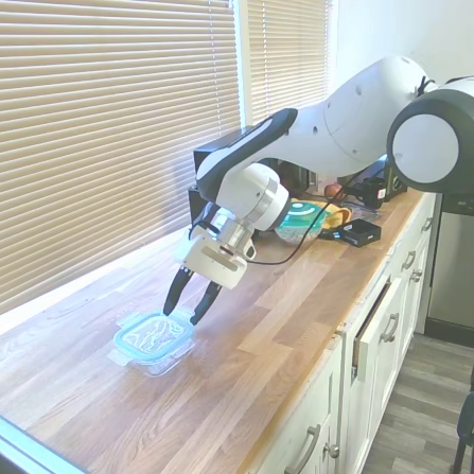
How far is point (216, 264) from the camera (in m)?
0.85
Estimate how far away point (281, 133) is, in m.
0.59
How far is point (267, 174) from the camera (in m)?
0.81
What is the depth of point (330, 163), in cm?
58.2
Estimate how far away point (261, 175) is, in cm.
74.9
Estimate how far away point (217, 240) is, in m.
0.82
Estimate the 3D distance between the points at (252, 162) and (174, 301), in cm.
31.7
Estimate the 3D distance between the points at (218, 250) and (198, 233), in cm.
7.0
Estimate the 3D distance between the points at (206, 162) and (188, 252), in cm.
16.6
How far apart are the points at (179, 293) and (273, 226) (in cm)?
22.1
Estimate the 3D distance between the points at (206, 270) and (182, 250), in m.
0.08
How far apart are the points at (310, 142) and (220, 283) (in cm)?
41.5
